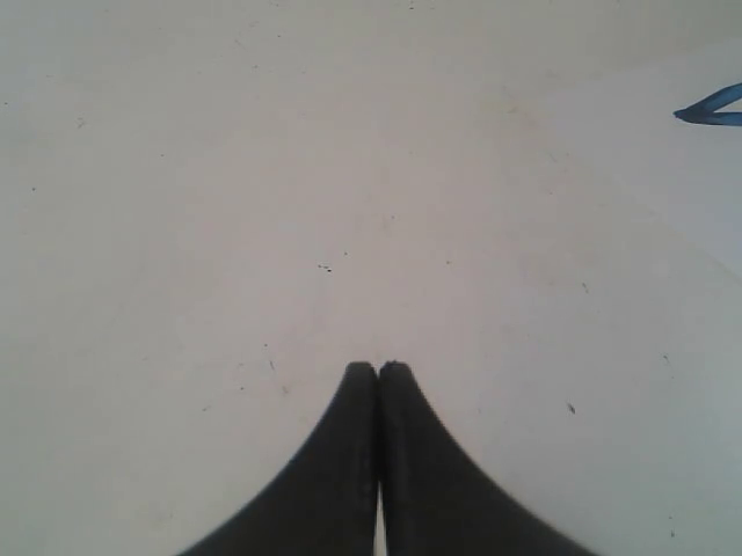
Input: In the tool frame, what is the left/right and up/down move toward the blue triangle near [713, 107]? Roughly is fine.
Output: right 0.26 meters and up 0.02 meters
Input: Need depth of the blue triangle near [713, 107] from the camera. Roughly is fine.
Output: approximately 0.43 meters
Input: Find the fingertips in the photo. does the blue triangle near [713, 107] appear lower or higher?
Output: higher
